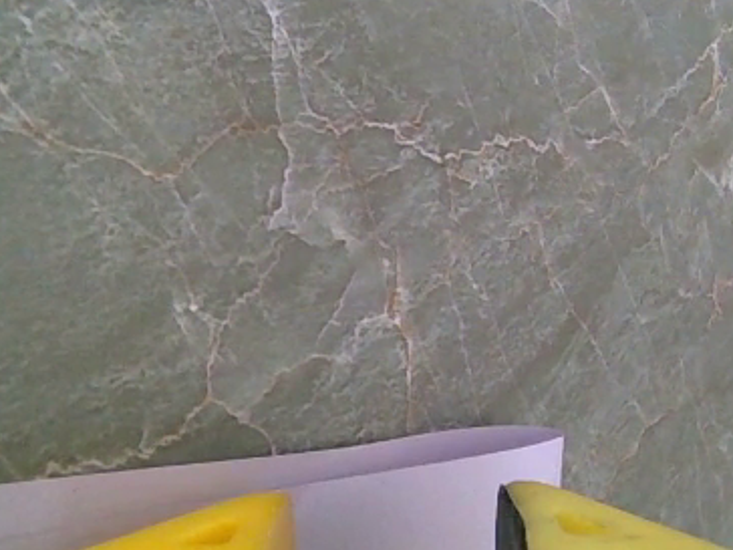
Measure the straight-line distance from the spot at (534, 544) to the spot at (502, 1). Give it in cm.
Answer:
About 9.2 centimetres.
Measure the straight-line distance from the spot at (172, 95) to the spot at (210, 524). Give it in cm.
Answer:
About 4.8 centimetres.
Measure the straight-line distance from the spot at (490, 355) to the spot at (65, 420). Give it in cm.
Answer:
About 7.1 centimetres.
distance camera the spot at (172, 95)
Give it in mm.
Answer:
About 91 millimetres.
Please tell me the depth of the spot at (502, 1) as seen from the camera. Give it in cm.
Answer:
About 13.3 centimetres.
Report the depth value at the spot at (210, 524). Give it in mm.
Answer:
About 84 millimetres.
